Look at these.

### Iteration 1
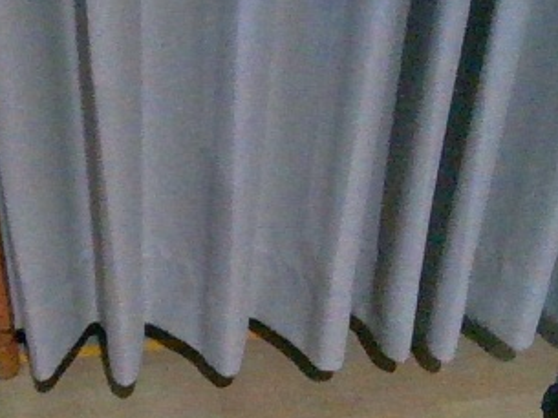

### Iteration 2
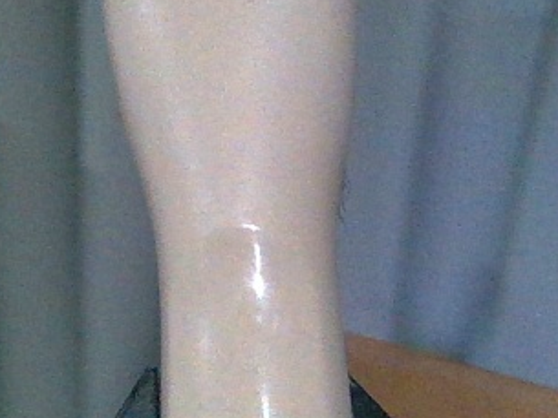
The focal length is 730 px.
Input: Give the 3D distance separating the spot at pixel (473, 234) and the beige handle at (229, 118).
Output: Close to 579 mm.
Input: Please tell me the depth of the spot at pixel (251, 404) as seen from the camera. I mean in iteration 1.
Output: 895 mm from the camera.
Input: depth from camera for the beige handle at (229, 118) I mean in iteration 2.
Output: Its depth is about 89 mm.
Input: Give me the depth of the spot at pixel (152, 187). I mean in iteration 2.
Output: The camera is 93 mm from the spot at pixel (152, 187).
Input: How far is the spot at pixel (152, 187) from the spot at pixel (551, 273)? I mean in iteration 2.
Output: Somewhere around 586 mm.
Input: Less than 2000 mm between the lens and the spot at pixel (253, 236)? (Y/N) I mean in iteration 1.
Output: Y
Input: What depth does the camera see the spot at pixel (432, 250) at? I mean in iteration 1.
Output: It's about 938 mm away.
